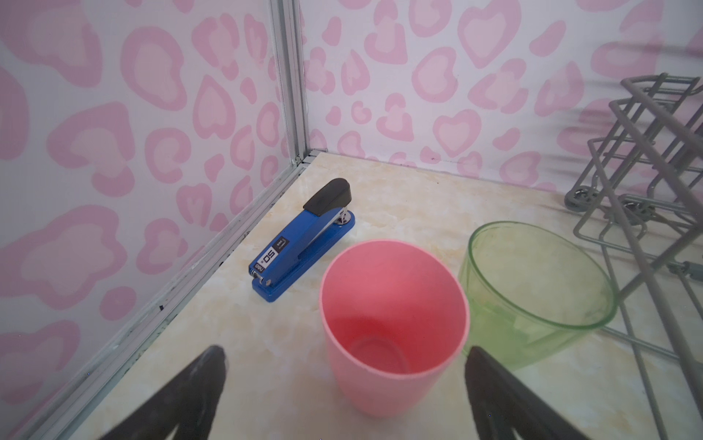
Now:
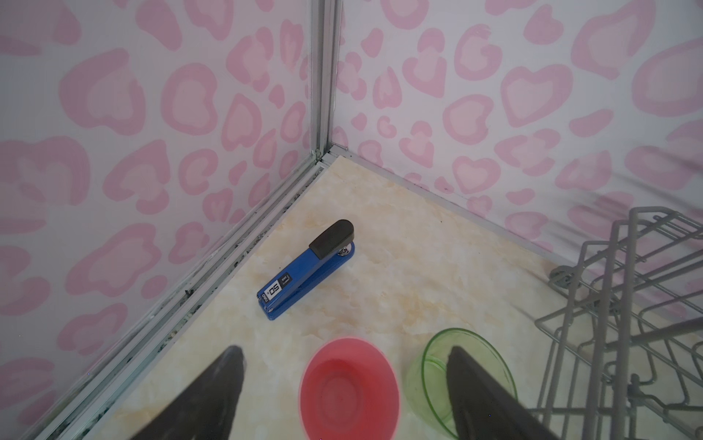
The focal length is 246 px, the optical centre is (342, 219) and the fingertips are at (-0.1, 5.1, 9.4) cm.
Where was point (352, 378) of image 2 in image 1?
[383, 342]
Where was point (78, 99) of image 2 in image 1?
[18, 26]
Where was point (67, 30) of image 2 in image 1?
out of view
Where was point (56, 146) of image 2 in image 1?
out of view
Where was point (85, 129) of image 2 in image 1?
[24, 64]
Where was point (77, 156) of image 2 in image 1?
[14, 95]
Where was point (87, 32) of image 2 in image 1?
out of view
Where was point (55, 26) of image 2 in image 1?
out of view
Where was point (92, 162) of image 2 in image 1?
[33, 108]
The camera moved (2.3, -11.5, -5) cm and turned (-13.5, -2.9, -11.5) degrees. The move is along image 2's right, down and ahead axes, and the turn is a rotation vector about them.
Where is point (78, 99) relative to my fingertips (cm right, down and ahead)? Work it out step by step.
In image 1: (18, 26)
Lens distortion: small
With the camera's turn undone = (18, 26) rotated by (13.5, 2.9, 11.5) degrees = (22, -154)
Shift in y = -154 − 99 = -253 px
Pixels from centre = -154 − 219 = -373 px
Depth = (focal length × move down − pixels from centre × move ahead) ÷ shift = (246 × (-11.5) − (-373) × (-5)) ÷ (-253) = (-2829 − 1865) ÷ (-253) = -4694 ÷ (-253) = 18.6 cm
Right of the camera ≈ -20.0 cm
Down from the camera ≈ -8.6 cm
Offset = (right, down, depth) − fingertips = (-20.0, -8.6, 18.6) − (-0.1, 5.1, 9.4) = (-19.9, -13.7, 9.2) cm
Is that point where the fingertips would close? no
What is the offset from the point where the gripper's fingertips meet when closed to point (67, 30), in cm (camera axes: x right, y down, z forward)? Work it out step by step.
In image 1: out of view, so can't triangulate
Estimated depth ≈ 16.9 cm
Right of the camera ≈ -18.9 cm
Down from the camera ≈ -12.3 cm
Offset = (right, down, depth) − fingertips = (-18.9, -12.3, 16.9) − (-0.1, 5.1, 9.4) = (-18.8, -17.4, 7.5) cm
Is that point where the fingertips would close? no
